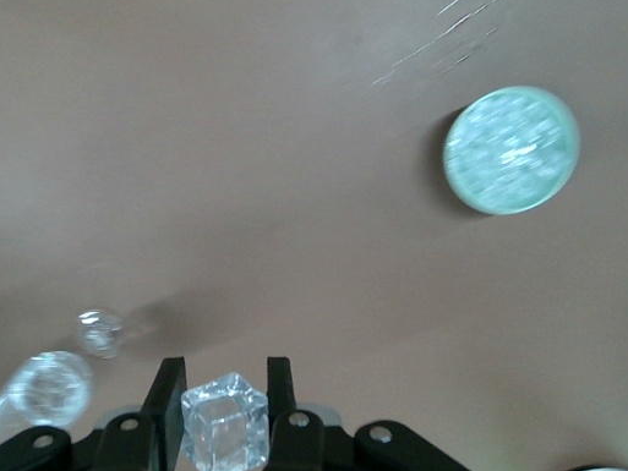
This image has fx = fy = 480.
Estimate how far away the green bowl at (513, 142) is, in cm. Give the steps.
True size ≈ 14.2 cm
Edge pixels: (445, 172), (576, 128)
Size in pixels = √((576 - 445)² + (172 - 128)²) = 138 px
Distance from the camera = focal length · true size / size in pixels = 480 · 14.2 / 138 = 49.4 cm
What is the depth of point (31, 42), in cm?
56.5
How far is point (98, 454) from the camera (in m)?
0.104
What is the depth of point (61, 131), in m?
0.581
